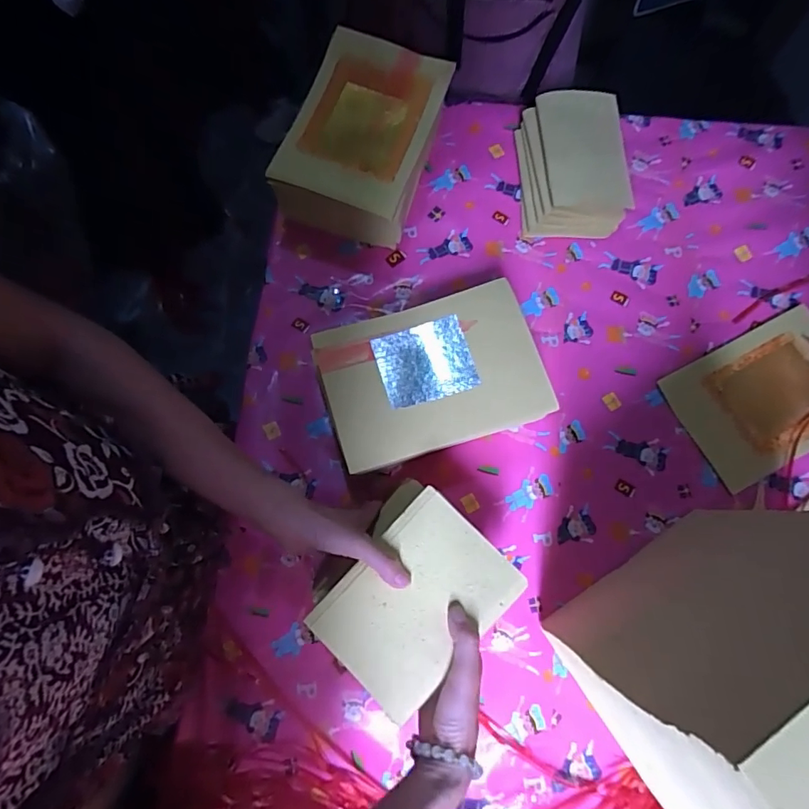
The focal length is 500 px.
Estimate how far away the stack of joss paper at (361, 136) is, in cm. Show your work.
Endpoints: (387, 41), (324, 232)
True size ~ 25.8 cm
Apparent size = sqrt((387 - 324)**2 + (232 - 41)**2) = 201 px
Depth = focal length * true size / apparent size = 500 * 25.8 / 201 = 64.2 cm
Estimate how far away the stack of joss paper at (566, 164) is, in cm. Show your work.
Endpoints: (574, 89), (574, 238)
True size ~ 19.3 cm
Apparent size = 238 - 89 = 149 px
Depth = focal length * true size / apparent size = 500 * 19.3 / 149 = 64.8 cm
